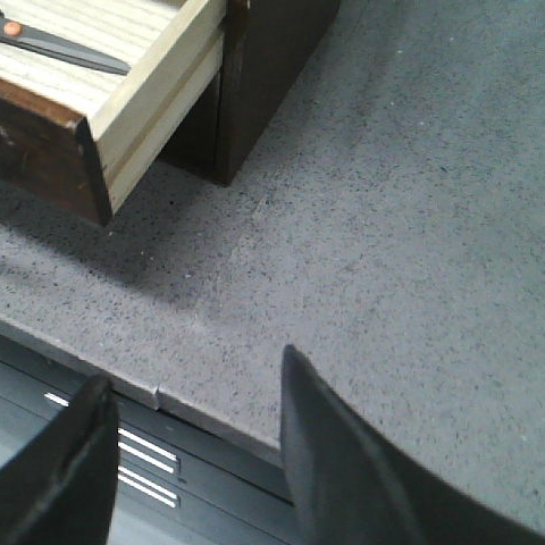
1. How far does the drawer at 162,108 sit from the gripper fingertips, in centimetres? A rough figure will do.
Approximately 21 cm.
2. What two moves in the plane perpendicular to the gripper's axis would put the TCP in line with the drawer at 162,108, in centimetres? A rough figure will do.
2 cm left, 4 cm up.
